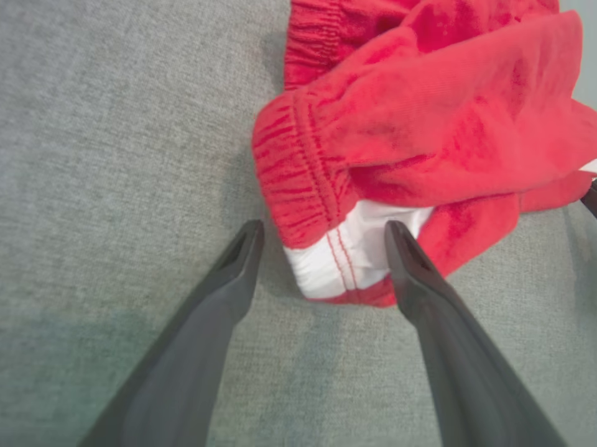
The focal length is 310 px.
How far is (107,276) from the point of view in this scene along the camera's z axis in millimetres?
87

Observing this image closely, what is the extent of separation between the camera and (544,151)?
14.7 centimetres

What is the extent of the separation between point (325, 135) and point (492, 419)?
0.258ft

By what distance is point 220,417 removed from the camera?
96 mm

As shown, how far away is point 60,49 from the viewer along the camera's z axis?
0.291 ft

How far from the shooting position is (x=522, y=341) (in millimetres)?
164

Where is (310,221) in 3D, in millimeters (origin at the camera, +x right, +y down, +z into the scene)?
(4, 0, 95)

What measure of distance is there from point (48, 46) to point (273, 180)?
0.253 ft

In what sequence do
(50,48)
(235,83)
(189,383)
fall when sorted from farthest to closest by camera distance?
(235,83) > (50,48) > (189,383)

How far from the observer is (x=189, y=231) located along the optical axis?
0.097m

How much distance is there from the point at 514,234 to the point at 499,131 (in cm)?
8.3

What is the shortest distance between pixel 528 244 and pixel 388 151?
0.479ft

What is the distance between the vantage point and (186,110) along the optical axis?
10.2cm

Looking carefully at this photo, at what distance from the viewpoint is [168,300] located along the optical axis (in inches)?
3.65

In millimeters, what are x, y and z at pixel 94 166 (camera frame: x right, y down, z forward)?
(-59, -16, 89)

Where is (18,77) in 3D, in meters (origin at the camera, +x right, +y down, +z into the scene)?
(-0.078, -0.041, 0.083)

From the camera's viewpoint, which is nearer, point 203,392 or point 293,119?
point 203,392

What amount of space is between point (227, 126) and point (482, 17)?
0.122 m

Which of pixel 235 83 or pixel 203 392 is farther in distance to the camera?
pixel 235 83

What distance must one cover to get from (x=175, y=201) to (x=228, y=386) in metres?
0.061

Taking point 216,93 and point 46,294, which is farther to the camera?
point 216,93

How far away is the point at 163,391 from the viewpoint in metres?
0.059

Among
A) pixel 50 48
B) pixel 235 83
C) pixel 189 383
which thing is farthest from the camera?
pixel 235 83
